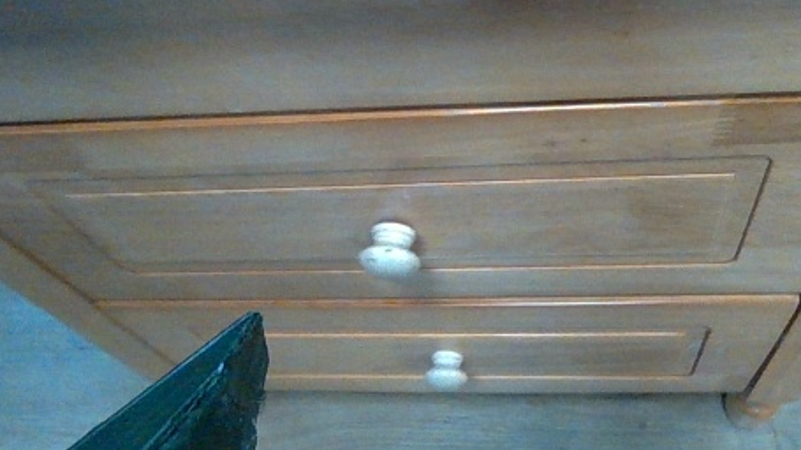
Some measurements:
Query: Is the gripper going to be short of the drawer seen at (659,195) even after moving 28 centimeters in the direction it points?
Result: No.
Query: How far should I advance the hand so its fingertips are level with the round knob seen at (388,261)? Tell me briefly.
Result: Roughly 14.4 centimeters ahead of the tips.
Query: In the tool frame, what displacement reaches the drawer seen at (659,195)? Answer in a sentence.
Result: The TCP reaches the drawer seen at (659,195) after a tool-frame translation of 5.8 centimeters to the right, 6.8 centimeters down and 14.6 centimeters forward.
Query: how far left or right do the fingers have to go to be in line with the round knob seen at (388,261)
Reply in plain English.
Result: Roughly 4.5 centimeters to the left for the round knob seen at (388,261).
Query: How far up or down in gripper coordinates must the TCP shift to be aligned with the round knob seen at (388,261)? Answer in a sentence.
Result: The up/down offset of the round knob seen at (388,261) from the tool axis, in the tool frame, is 9.7 centimeters down.
